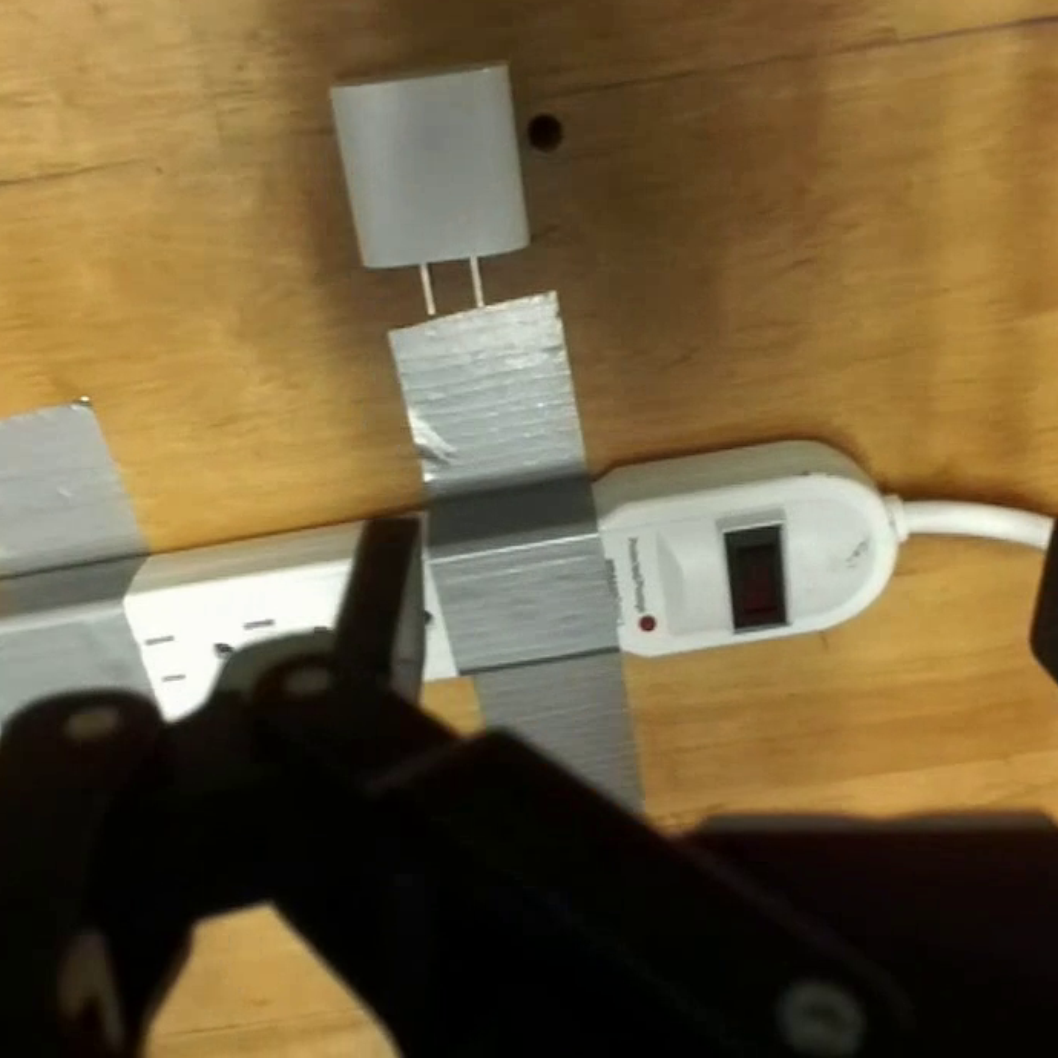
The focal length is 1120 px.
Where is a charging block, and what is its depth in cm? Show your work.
Pixel: (433, 167)
Edge pixels: (351, 205), (522, 178)
Size in the image = √((522 - 351)² + (205 - 178)²) = 173 px
Physical size ≈ 4.0 cm
Distance from the camera = focal length × physical size / size in the image = 1120 × 4.0 / 173 = 25.9 cm
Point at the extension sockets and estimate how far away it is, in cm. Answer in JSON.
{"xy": [239, 598], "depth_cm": 30.7}
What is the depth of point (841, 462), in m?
0.310
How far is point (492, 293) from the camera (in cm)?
29.9
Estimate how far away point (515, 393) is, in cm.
31.2
